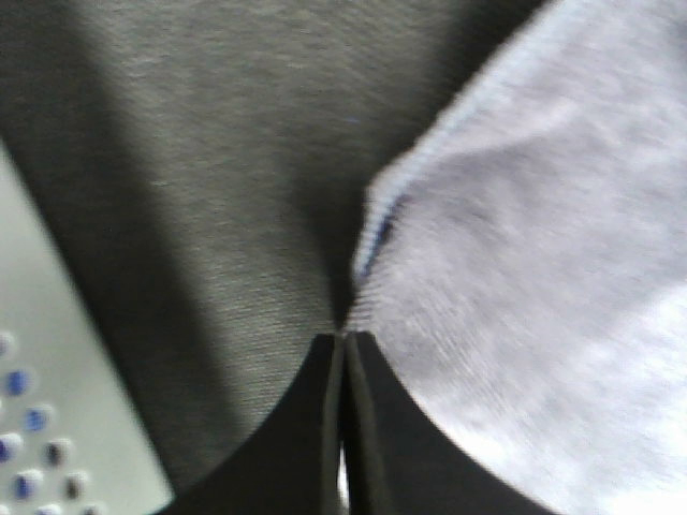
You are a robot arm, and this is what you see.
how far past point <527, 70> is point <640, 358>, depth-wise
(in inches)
0.8

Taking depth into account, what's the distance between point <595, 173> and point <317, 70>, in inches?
2.7

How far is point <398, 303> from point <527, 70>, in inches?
2.4

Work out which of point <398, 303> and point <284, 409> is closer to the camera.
point <284, 409>

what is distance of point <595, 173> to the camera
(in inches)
4.8

